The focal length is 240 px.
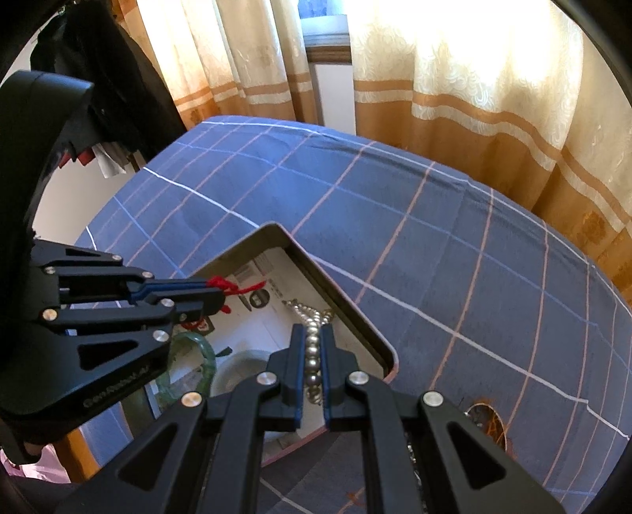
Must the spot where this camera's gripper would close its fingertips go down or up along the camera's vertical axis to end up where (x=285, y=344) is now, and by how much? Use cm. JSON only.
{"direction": "down", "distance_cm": 2.3}

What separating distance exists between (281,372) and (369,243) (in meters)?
0.168

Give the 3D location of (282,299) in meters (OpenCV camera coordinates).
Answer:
(-0.023, 0.025, 0.208)

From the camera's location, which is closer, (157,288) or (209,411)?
(209,411)

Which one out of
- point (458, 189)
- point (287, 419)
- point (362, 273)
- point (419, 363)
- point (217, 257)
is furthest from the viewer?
point (458, 189)

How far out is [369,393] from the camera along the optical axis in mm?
66

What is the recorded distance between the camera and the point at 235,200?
0.282 metres

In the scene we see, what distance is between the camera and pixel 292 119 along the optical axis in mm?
656

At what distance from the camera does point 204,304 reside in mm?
137

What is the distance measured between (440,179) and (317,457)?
0.306 m

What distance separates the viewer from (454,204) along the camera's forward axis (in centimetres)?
22.6

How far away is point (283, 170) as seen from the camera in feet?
0.974

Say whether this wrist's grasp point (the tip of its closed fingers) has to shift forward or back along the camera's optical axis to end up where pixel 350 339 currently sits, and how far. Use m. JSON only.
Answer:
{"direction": "forward", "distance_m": 0.045}

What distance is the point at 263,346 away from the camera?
0.189m

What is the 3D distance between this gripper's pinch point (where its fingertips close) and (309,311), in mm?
60

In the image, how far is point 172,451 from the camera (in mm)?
39

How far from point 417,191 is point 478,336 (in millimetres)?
166

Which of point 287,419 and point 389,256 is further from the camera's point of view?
point 389,256

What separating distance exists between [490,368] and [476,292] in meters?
0.069

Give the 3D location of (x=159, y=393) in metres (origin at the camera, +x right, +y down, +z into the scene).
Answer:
(-0.139, 0.116, 0.172)

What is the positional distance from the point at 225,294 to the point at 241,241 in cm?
5.3

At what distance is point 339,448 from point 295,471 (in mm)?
38

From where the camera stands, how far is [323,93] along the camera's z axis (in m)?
0.655

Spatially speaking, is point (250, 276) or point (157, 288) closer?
point (157, 288)

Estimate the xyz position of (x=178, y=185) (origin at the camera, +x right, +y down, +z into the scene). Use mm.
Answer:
(-209, -134, 331)

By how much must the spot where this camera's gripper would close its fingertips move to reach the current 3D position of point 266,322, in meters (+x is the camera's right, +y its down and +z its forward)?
(-0.037, 0.008, 0.070)

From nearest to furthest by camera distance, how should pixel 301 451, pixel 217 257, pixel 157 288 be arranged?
pixel 157 288 → pixel 301 451 → pixel 217 257
